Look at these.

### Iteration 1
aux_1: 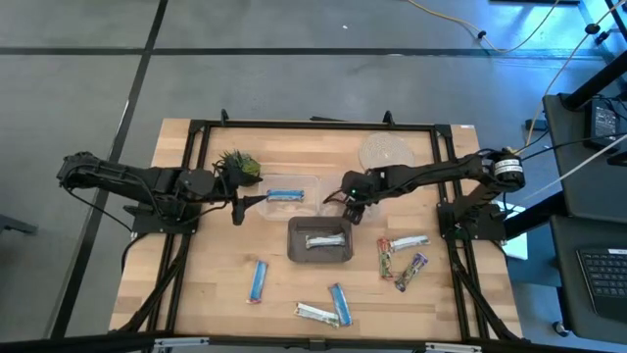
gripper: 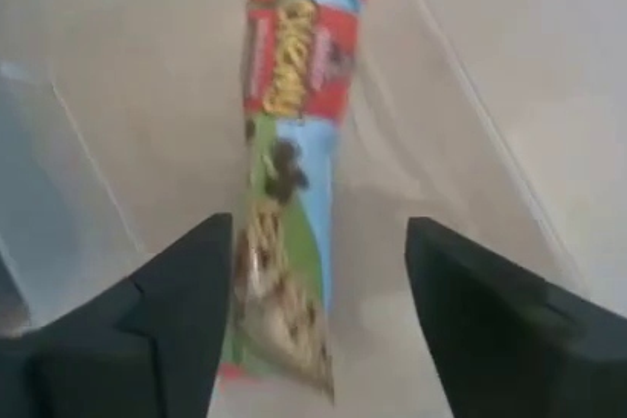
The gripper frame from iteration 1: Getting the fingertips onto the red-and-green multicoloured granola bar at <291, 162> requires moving 5 millimeters to the left, 11 millimeters up and 22 millimeters forward.

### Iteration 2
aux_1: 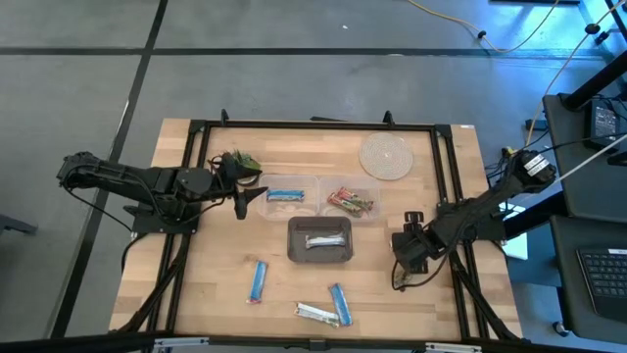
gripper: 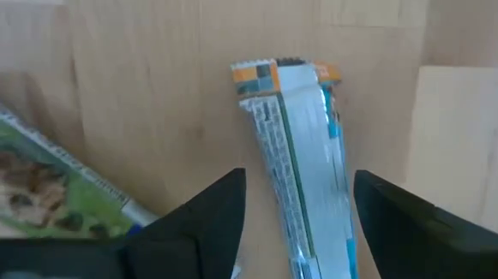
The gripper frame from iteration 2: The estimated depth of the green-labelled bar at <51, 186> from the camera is 97 millimeters.
